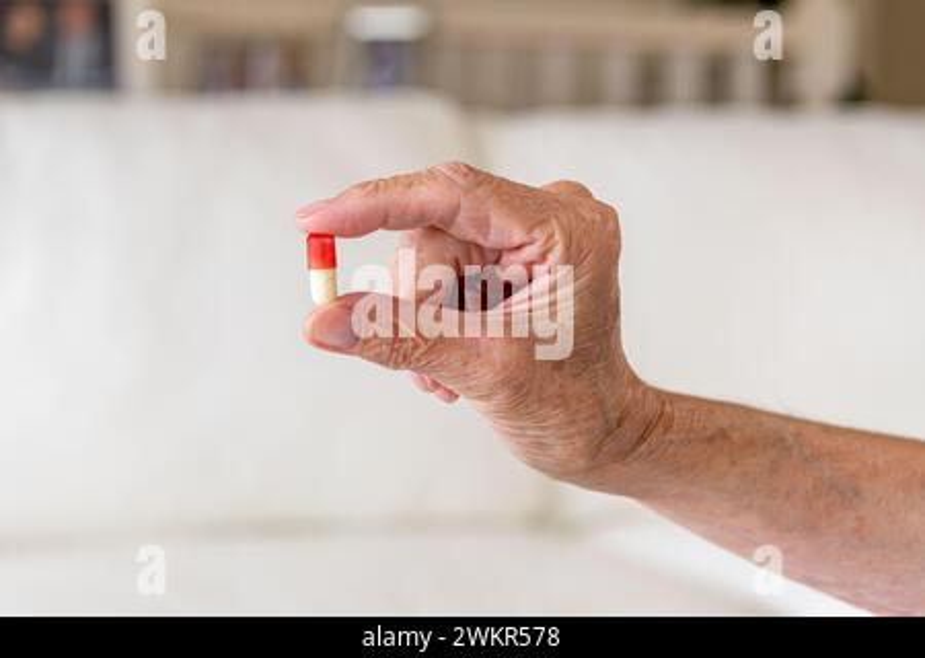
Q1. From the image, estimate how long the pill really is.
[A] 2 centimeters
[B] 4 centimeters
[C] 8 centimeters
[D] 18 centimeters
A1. A

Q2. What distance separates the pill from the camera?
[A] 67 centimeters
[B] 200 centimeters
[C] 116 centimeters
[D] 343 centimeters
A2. A

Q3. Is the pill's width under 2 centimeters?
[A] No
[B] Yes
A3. B

